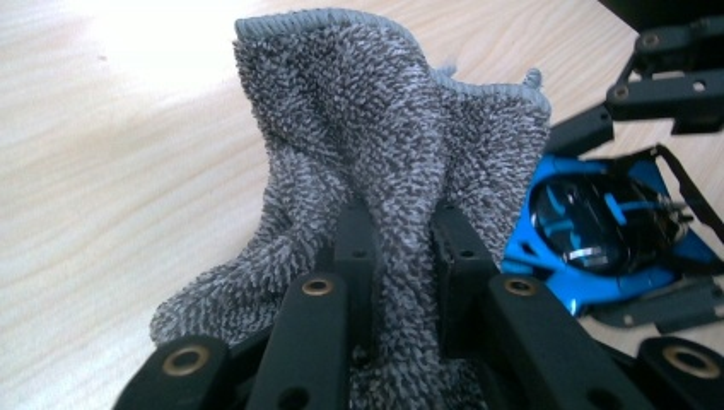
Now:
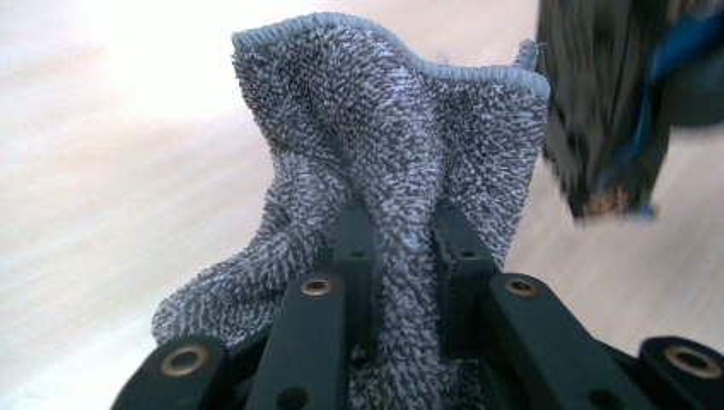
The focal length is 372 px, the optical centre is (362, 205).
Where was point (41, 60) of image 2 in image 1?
out of view
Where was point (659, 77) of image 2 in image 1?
moved
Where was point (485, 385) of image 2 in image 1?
on the gripper
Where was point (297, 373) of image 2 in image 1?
on the gripper
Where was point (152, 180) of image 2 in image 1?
[137, 176]
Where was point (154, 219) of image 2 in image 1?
[142, 219]
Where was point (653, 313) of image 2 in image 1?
hidden
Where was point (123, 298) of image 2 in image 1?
[116, 306]
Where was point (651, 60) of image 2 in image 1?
moved
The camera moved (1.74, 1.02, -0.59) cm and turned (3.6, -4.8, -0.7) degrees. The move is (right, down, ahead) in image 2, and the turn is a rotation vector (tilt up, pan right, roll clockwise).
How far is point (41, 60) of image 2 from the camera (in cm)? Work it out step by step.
In image 1: out of view, so can't triangulate
Estimated depth ~ 23.6 cm
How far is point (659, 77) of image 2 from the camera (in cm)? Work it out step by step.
In image 1: it moved, so can't triangulate
Estimated depth ~ 10.5 cm
